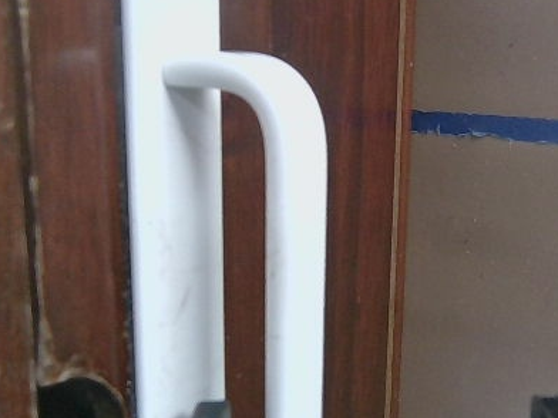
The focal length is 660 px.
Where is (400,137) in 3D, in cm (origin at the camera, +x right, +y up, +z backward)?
(5.1, 3.0, -27.2)

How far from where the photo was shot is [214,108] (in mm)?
150

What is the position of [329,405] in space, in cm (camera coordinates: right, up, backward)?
(1.8, -7.1, -24.1)

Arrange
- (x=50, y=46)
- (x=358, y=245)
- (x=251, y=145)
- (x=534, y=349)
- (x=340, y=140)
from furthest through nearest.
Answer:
1. (x=534, y=349)
2. (x=358, y=245)
3. (x=340, y=140)
4. (x=251, y=145)
5. (x=50, y=46)

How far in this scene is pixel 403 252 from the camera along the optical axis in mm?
291

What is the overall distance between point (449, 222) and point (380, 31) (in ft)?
0.290

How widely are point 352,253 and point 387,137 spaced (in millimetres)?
51

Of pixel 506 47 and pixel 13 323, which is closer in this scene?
pixel 13 323

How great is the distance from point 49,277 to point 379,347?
18.4cm

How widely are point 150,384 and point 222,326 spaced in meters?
0.025

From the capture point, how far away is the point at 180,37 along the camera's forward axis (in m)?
0.135

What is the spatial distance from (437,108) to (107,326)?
0.183 meters

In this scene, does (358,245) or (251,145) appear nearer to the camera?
(251,145)

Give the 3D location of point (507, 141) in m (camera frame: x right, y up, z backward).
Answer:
(0.092, 0.027, -0.261)

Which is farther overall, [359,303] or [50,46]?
[359,303]

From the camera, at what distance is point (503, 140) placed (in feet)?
0.859

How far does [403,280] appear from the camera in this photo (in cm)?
29.5

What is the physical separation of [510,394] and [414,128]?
0.121m

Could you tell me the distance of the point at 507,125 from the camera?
26.0 centimetres

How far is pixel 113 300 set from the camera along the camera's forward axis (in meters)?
0.137

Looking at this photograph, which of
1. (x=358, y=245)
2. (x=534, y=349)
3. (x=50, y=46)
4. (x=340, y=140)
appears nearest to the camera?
(x=50, y=46)

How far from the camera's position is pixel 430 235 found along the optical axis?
0.285 m

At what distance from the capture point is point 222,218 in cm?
16.9
